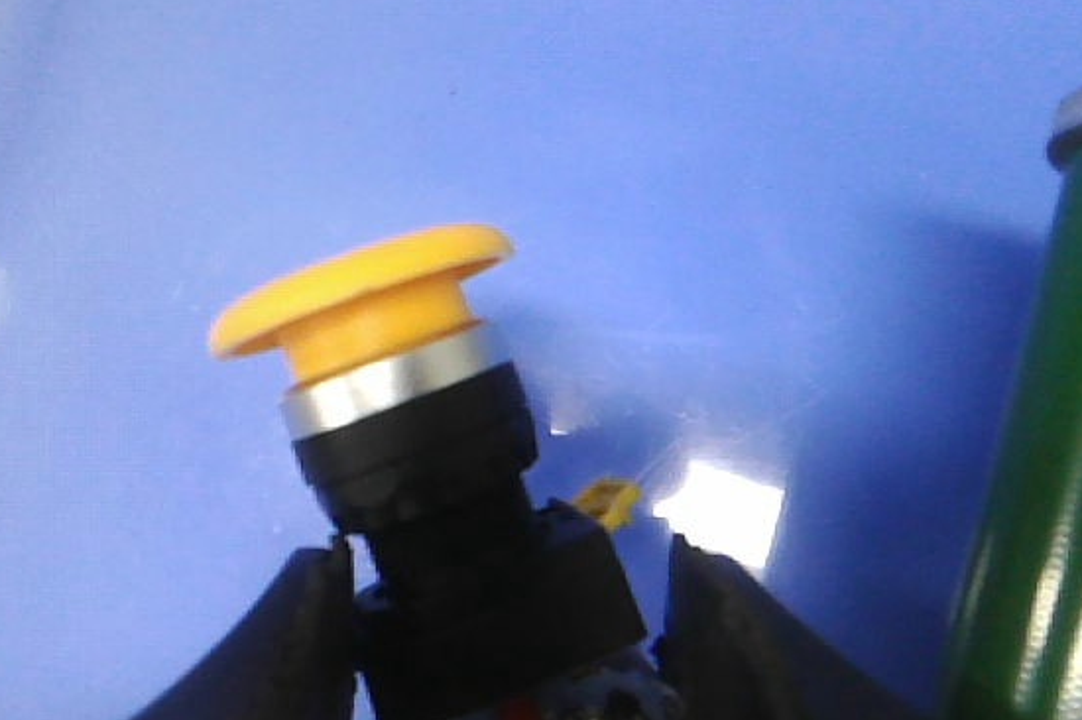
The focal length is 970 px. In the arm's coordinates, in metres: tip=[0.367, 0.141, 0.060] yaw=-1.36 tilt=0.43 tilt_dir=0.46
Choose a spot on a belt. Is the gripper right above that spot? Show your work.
Belt: at (1051, 479)
Spot straight below the gripper: (507, 676)
Gap right in the image ~ 0.059 m
Gap up in the image ~ 0.025 m
Image right, in the arm's axes = (cos(yaw), sin(yaw)) = (cos(-1.36), sin(-1.36)) = (0.209, -0.978)
Image up, in the arm's axes = (-sin(yaw), cos(yaw)) = (0.978, 0.209)
Move = gap right * image right + gap up * image up = 0.059 * (0.209, -0.978) + 0.025 * (0.978, 0.209) = (0.037, -0.052) m
Goal = tip + move = (0.367, 0.141) + (0.037, -0.052) = (0.404, 0.089) m
Distance to move = sqrt(0.037**2 + (-0.052)**2) = 0.064 m
Lined up (within 0.02 m)? 0.064 >= 0.02, so no
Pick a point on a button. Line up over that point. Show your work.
Button: at (453, 597)
Spot straight below the gripper: (507, 676)
Gap right in the image ~ -0.005 m
Gap up in the image ~ 0.010 m
Image right, in the arm's axes = (cos(yaw), sin(yaw)) = (cos(-1.36), sin(-1.36)) = (0.209, -0.978)
Image up, in the arm's axes = (-sin(yaw), cos(yaw)) = (0.978, 0.209)
Move = gap right * image right + gap up * image up = -0.005 * (0.209, -0.978) + 0.010 * (0.978, 0.209) = (0.009, 0.007) m
Goal = tip + move = (0.367, 0.141) + (0.009, 0.007) = (0.376, 0.148) m
Distance to move = sqrt(0.009**2 + 0.007**2) = 0.011 m
Lined up already (within 0.02 m)? 0.011 < 0.02, so yes
